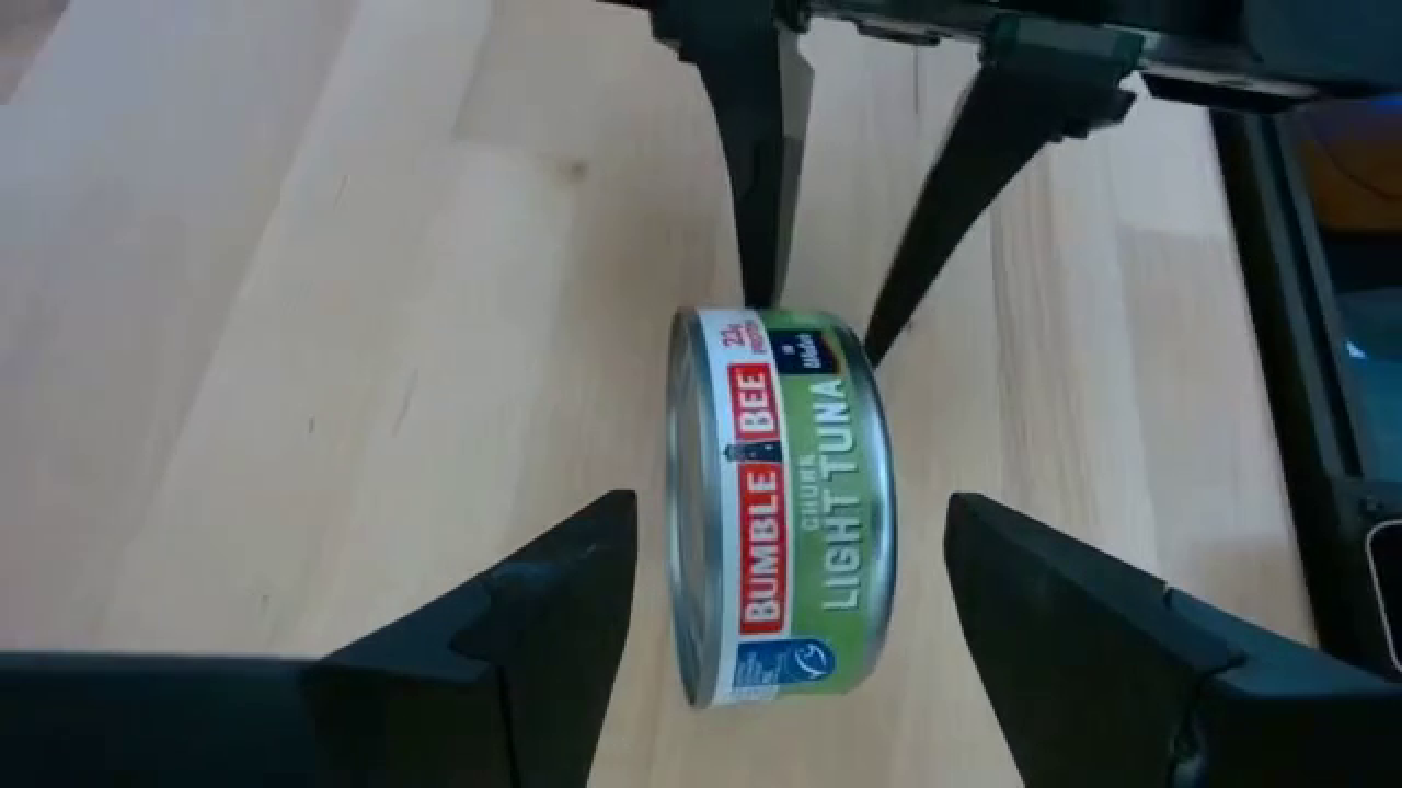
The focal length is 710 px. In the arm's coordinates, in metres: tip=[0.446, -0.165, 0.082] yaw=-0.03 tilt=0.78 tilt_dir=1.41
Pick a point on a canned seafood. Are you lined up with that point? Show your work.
Canned seafood: pixel (783, 508)
Where the gripper would land if lowered straight down: (756, 545)
Offset right in the image ≈ 0.005 m
Offset up in the image ≈ 0.006 m
Image right, in the arm's axes = (cos(yaw), sin(yaw)) = (cos(-0.03), sin(-0.03)) = (1.000, -0.030)
Image up, in the arm's axes = (-sin(yaw), cos(yaw)) = (0.030, 1.000)
Move = offset right · image right + offset up · image up = 0.005 · (1.000, -0.030) + 0.006 · (0.030, 1.000) = (0.005, 0.006) m
Goal = tip + move = (0.446, -0.165) + (0.005, 0.006) = (0.451, -0.159) m
Distance to move = √(0.005² + 0.006²) = 0.008 m
Lined up (within 0.02 m)? 0.008 < 0.02, so yes
